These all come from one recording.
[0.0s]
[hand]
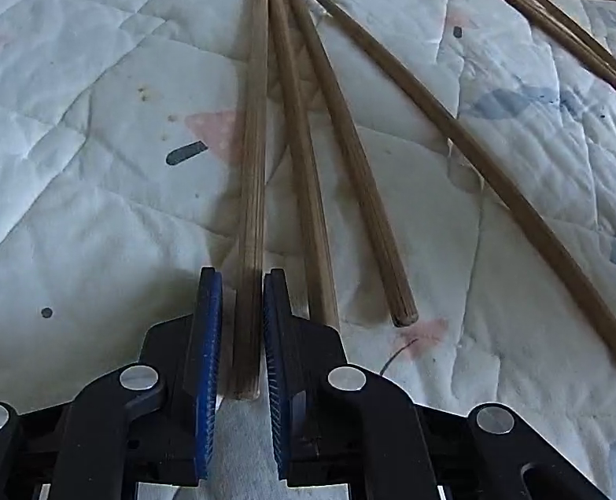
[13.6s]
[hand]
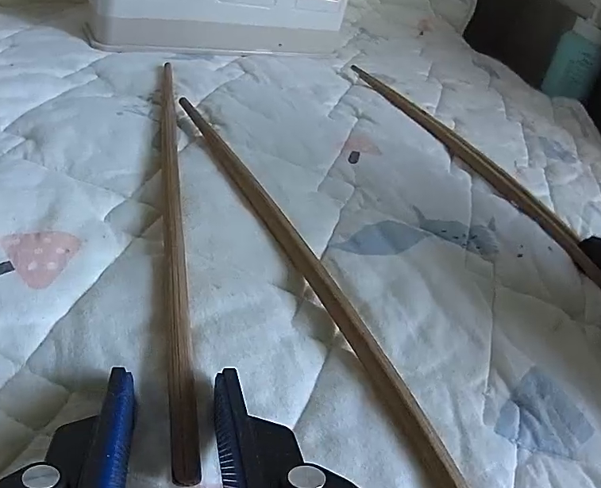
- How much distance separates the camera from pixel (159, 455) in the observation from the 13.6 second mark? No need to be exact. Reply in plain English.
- The range from the camera to pixel (159, 455) in the observation from the 13.6 second mark is 11 cm.
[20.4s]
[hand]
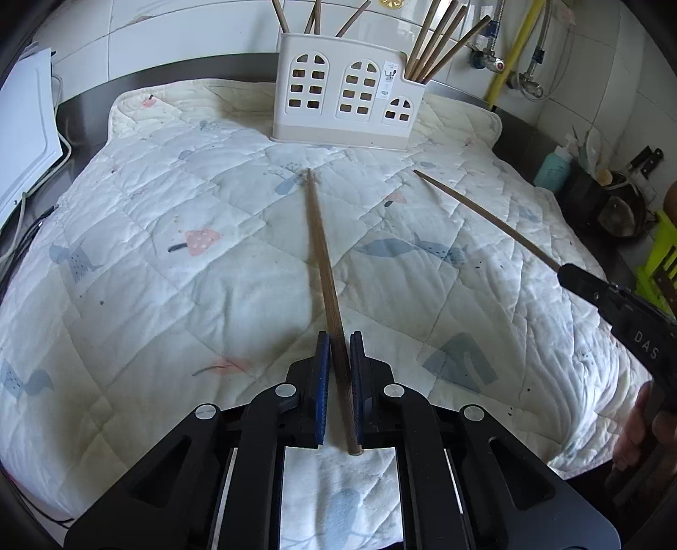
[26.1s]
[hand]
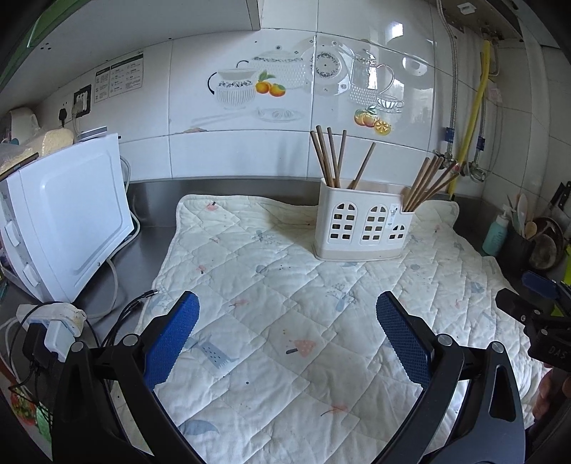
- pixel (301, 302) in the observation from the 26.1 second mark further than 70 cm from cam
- No.
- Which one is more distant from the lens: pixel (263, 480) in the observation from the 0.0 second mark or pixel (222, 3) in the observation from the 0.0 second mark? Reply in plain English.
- Of pixel (263, 480) in the observation from the 0.0 second mark and pixel (222, 3) in the observation from the 0.0 second mark, the camera is farther from pixel (222, 3) in the observation from the 0.0 second mark.
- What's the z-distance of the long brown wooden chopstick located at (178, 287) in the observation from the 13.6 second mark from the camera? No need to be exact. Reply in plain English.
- The distance between the camera and the long brown wooden chopstick located at (178, 287) in the observation from the 13.6 second mark comes out to 15 cm.
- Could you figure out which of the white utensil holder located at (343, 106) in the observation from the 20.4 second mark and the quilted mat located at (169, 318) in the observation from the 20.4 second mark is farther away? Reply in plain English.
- Between the quilted mat located at (169, 318) in the observation from the 20.4 second mark and the white utensil holder located at (343, 106) in the observation from the 20.4 second mark, the one that lies farther from the camera is the white utensil holder.
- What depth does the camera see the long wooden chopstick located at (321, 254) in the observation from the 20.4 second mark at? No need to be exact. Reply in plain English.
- In camera coordinates, the long wooden chopstick located at (321, 254) in the observation from the 20.4 second mark has a depth of 17 cm.
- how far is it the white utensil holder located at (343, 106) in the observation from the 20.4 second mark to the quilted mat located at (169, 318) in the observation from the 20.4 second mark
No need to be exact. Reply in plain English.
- The segment joining the white utensil holder located at (343, 106) in the observation from the 20.4 second mark and the quilted mat located at (169, 318) in the observation from the 20.4 second mark has a length of 29 cm.
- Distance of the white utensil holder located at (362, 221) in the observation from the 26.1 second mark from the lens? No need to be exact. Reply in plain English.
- The distance between the camera and the white utensil holder located at (362, 221) in the observation from the 26.1 second mark comes out to 38 cm.
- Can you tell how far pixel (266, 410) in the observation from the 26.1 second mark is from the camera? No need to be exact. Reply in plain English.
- In camera coordinates, pixel (266, 410) in the observation from the 26.1 second mark has a depth of 17 cm.
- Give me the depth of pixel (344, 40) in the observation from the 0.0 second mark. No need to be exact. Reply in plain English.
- The z-distance from the camera to pixel (344, 40) in the observation from the 0.0 second mark is 21 cm.
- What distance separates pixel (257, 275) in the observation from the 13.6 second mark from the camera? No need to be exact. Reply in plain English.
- The camera depth at pixel (257, 275) in the observation from the 13.6 second mark is 17 cm.
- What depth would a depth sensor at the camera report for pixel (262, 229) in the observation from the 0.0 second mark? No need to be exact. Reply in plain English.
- Pixel (262, 229) in the observation from the 0.0 second mark is at a depth of 14 cm.
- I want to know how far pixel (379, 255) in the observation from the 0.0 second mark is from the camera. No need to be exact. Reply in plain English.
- The distance between the lens and pixel (379, 255) in the observation from the 0.0 second mark is 15 cm.
